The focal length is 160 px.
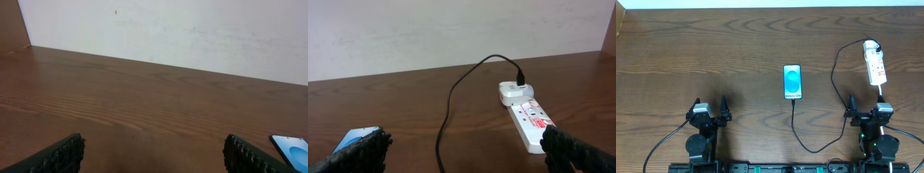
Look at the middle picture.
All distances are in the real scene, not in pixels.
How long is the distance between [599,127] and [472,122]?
0.242 metres

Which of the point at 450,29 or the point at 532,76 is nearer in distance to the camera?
the point at 532,76

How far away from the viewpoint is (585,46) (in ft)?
1.993

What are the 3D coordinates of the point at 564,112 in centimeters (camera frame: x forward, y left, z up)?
(33.7, -22.6, -5.9)

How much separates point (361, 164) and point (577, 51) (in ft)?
2.517

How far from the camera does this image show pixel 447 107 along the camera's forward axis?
15.14 inches

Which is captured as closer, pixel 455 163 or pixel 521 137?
pixel 455 163

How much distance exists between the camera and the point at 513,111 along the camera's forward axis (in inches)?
12.75

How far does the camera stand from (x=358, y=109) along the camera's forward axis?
43.5cm

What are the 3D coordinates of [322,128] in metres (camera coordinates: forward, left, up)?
(0.381, 0.339, -0.106)

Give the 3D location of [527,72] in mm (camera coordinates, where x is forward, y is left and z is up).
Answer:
(507, -217, 42)

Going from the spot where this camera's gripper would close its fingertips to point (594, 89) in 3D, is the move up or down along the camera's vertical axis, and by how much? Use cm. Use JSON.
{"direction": "up", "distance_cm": 2.4}

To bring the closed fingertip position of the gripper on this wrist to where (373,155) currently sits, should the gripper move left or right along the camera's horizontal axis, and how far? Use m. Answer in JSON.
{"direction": "left", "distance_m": 0.045}

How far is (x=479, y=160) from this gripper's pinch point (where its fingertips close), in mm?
194

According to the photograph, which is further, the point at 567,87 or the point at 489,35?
the point at 489,35

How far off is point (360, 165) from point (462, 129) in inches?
10.50

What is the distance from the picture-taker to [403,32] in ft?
1.818

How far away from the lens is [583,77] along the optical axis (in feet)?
1.466

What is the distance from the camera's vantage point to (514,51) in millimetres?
609

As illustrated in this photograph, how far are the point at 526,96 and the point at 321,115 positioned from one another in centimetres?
53.6

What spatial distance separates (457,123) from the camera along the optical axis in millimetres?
344

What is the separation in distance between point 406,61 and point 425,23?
167mm

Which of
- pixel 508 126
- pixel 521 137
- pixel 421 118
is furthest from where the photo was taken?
pixel 421 118

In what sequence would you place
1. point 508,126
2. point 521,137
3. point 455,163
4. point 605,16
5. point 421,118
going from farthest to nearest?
point 605,16, point 421,118, point 508,126, point 521,137, point 455,163

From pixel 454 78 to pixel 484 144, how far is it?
28.3 centimetres

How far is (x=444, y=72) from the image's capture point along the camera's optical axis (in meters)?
0.578

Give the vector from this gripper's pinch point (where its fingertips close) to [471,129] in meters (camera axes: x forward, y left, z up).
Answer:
(0.231, -0.024, -0.055)
